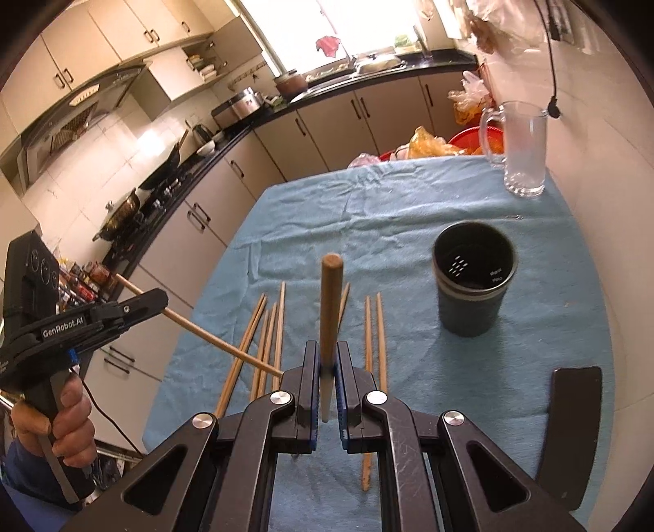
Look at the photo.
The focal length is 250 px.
further back: the spot at pixel x=460, y=159 or the spot at pixel x=251, y=154 = The spot at pixel x=251, y=154
the spot at pixel x=456, y=358 to the spot at pixel x=460, y=159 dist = 40.9 cm
the spot at pixel x=331, y=121 depth (from camera) = 126.8 cm
distance from camera to the spot at pixel x=410, y=116 = 109.4 cm
depth reading for the spot at pixel x=266, y=420 = 6.7 cm
